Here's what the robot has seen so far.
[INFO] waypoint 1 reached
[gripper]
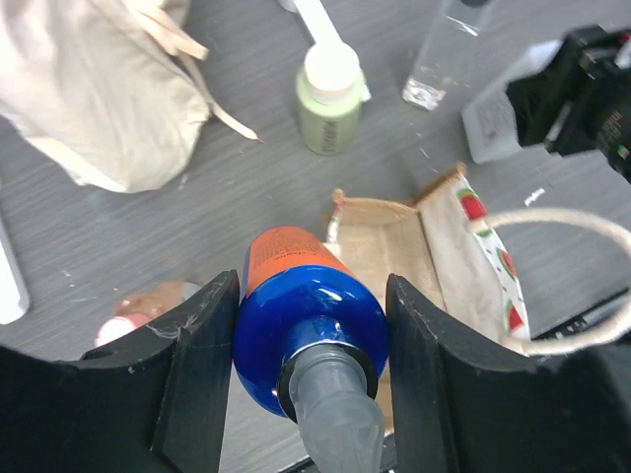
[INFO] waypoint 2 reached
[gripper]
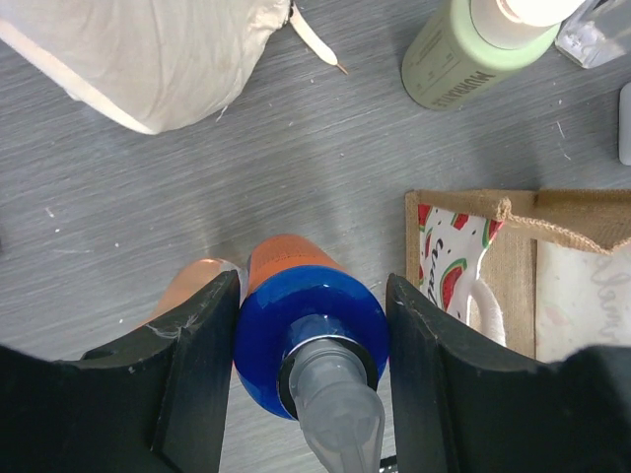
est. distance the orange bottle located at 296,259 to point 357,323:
1.3 in
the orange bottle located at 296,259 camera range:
5.7 in
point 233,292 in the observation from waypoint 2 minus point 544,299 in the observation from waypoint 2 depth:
-9.0 in
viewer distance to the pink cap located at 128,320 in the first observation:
11.5 in
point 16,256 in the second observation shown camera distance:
14.0 in
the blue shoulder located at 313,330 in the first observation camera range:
4.4 in
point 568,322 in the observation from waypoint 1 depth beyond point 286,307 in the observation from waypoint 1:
13.8 in
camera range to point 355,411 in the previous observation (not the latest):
3.4 in
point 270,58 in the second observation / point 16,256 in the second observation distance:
11.7 in
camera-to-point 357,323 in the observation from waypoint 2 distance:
4.9 in
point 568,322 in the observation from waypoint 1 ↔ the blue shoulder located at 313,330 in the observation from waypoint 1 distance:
19.0 in
